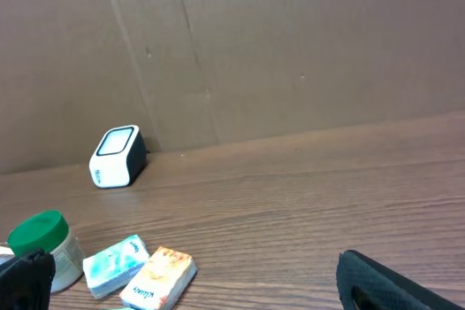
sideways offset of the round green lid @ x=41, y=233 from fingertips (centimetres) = left 19.2
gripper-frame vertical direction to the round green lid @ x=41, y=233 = down
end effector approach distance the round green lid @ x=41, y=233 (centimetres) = 19.9
